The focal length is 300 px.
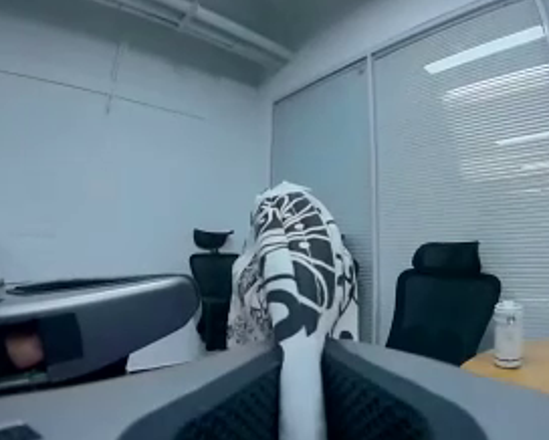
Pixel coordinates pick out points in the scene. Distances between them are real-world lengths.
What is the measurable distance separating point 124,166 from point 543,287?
266.4 centimetres

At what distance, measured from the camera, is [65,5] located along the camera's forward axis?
186.3 cm

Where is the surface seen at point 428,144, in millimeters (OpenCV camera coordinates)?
(830, -405, 1466)

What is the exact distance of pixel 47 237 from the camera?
1.88m

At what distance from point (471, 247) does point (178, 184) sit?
6.904ft

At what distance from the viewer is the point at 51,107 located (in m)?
1.88

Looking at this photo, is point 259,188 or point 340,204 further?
point 259,188

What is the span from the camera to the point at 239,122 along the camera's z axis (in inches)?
107.99

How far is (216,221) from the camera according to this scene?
2.60 metres

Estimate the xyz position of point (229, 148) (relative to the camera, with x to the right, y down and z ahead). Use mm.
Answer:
(-415, -638, 2674)

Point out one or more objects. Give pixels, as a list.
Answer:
- cushion (297, 259)

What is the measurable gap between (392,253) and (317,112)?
48.48 inches

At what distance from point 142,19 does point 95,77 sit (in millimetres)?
700

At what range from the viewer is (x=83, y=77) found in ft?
6.55

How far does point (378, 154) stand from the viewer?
174.3cm

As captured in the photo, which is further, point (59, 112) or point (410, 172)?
point (59, 112)

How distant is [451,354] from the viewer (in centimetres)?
108.4

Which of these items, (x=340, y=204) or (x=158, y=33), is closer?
(x=340, y=204)
